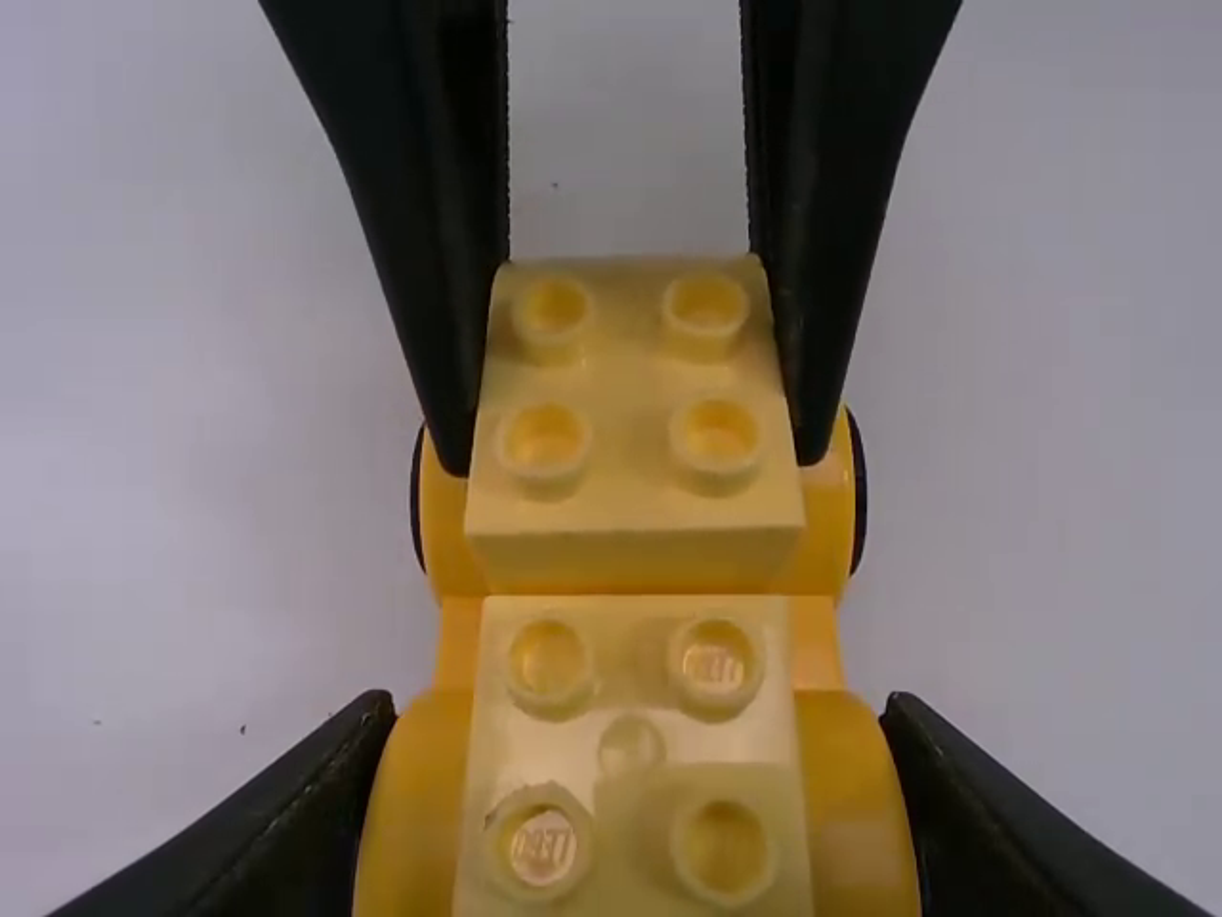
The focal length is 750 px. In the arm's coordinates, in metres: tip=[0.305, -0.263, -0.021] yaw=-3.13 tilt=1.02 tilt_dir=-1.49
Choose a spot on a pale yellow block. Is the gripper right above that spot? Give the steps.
Pale yellow block: at (634, 765)
Spot straight below the gripper: (631, 736)
Offset right in the picture: about 0.003 m
Offset up in the picture: about -0.008 m
Picture right, in the arm's axes = (cos(yaw), sin(yaw)) = (cos(-3.13), sin(-3.13)) = (-1.000, -0.012)
Picture up, in the arm's axes = (-sin(yaw), cos(yaw)) = (0.012, -1.000)
Move = offset right * picture right + offset up * picture up = 0.003 * (-1.000, -0.012) + (-0.008) * (0.012, -1.000) = (-0.003, 0.008) m
Target = tip + move = (0.305, -0.263) + (-0.003, 0.008) = (0.302, -0.255) m
Length of the move = sqrt((-0.003)^2 + 0.008^2) = 0.009 m
Lined up (within 0.02 m)? 0.009 < 0.02, so yes
